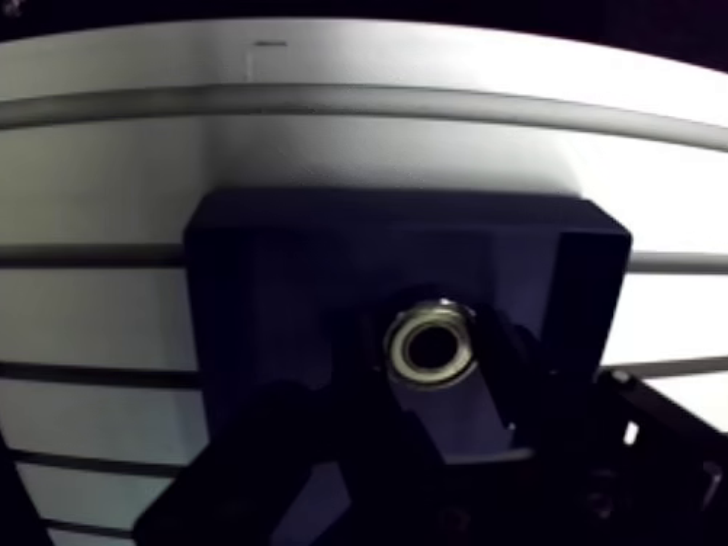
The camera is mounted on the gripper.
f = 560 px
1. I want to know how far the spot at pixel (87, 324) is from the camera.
18.1 cm
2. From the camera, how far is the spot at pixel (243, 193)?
15.9 cm
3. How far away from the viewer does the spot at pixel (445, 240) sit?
17.1 cm
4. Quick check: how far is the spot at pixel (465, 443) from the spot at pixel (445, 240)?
8.7 cm
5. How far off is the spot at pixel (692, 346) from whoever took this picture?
20.8 cm
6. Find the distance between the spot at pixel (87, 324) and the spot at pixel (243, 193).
7.8 cm
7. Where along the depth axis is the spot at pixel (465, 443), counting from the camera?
21.0 cm
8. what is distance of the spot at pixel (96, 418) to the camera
20.0 cm
